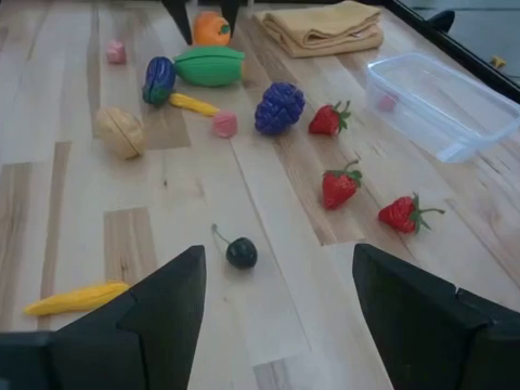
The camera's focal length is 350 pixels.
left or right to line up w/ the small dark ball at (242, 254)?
left
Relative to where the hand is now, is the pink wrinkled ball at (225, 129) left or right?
left
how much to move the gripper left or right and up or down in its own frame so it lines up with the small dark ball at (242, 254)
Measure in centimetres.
1.5 to the left and 8.0 down
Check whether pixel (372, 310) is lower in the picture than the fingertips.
yes
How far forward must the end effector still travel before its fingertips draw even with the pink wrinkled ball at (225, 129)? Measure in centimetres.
29.1
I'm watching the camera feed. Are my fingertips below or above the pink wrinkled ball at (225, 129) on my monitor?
below
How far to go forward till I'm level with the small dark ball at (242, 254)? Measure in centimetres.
14.3
